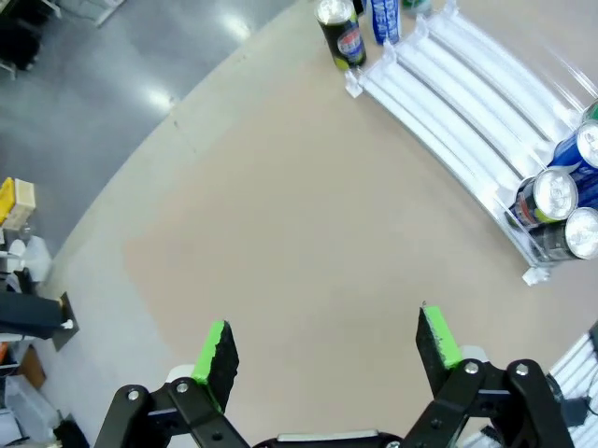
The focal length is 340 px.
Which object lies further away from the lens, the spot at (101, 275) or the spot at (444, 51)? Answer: spot at (101, 275)
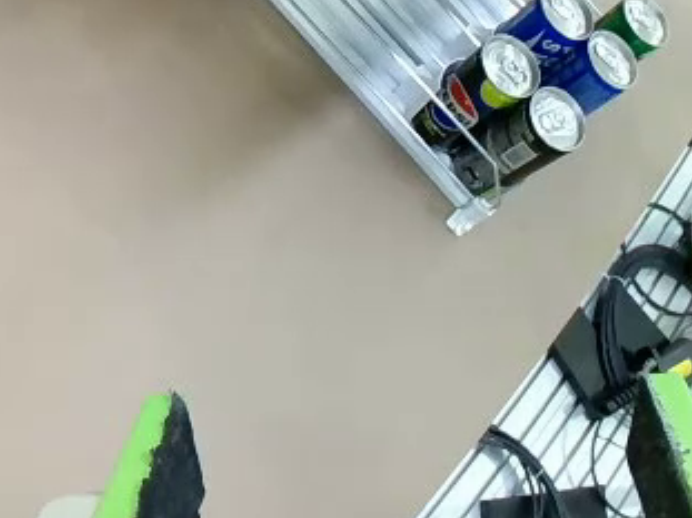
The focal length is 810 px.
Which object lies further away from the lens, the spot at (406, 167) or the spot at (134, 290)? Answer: spot at (406, 167)
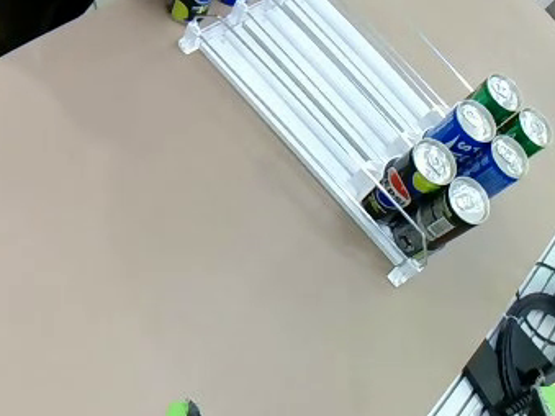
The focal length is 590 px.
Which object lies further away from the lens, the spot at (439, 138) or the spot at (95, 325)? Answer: spot at (439, 138)
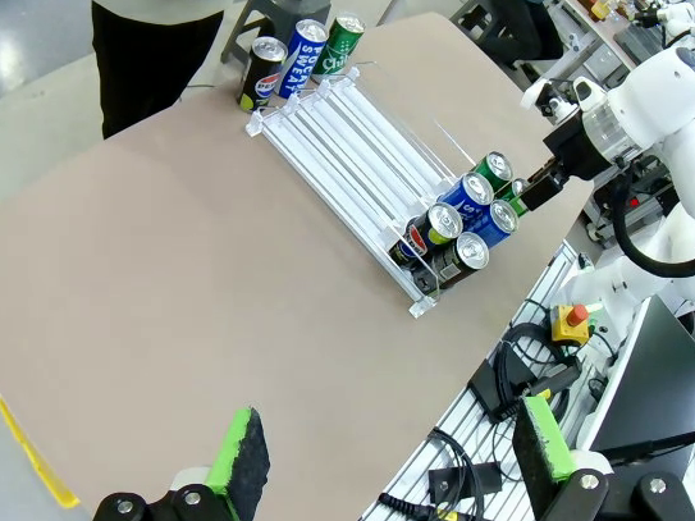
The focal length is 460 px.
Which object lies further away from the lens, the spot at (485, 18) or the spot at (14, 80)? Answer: spot at (485, 18)
